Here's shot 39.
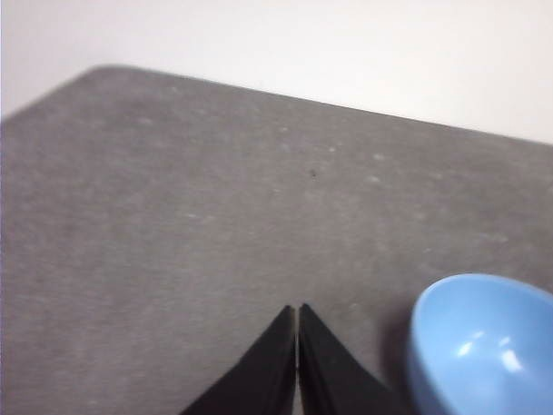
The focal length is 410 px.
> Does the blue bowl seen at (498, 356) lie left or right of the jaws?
Right
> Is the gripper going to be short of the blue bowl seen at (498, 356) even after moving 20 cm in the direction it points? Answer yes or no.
No
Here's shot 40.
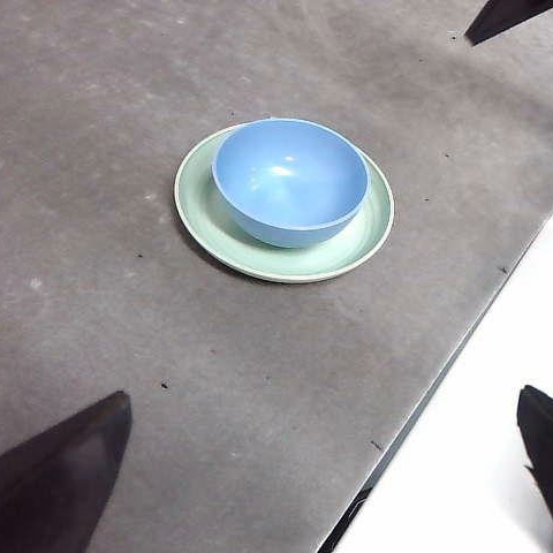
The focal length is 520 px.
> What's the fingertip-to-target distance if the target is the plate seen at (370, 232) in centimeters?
38.2 cm
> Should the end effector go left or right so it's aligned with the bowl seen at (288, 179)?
Left
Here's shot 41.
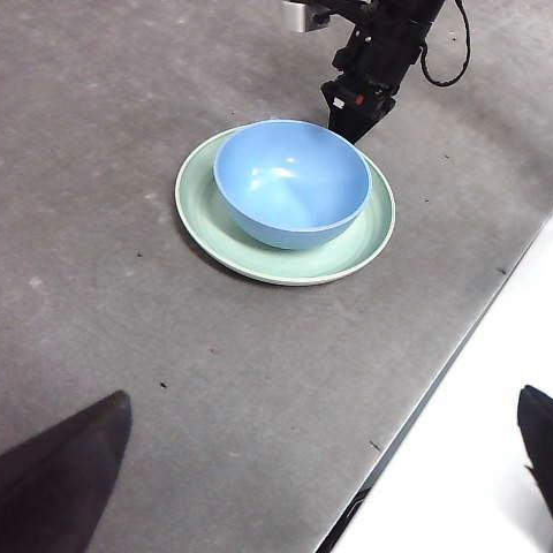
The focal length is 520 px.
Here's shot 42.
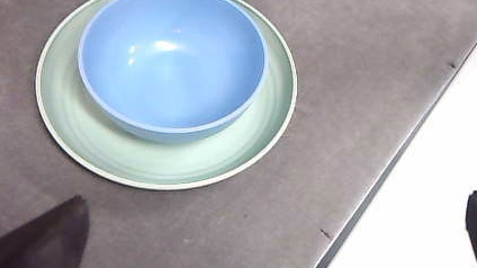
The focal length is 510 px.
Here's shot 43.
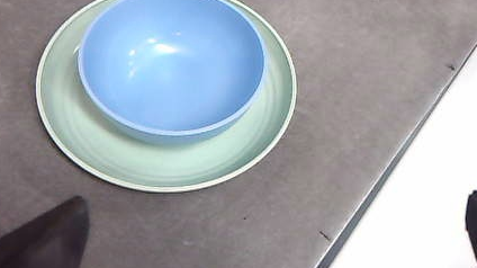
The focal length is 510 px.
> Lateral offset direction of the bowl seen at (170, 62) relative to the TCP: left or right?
Left
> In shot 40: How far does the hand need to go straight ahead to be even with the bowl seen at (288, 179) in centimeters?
40.1 cm
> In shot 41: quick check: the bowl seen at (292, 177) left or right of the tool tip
Left
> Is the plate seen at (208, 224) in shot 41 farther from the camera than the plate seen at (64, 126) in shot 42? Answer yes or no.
Yes
